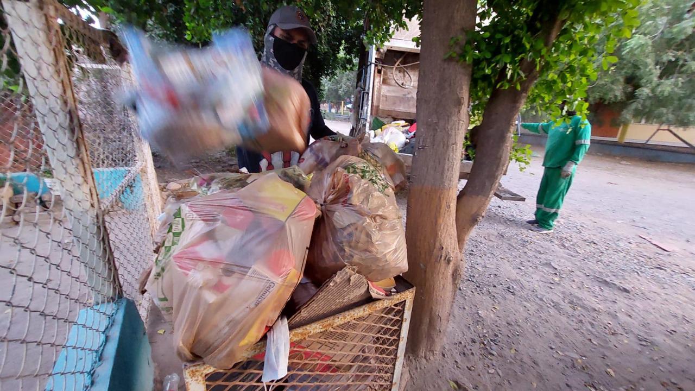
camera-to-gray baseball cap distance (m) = 1.74
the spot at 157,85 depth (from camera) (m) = 1.03
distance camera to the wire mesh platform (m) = 1.15
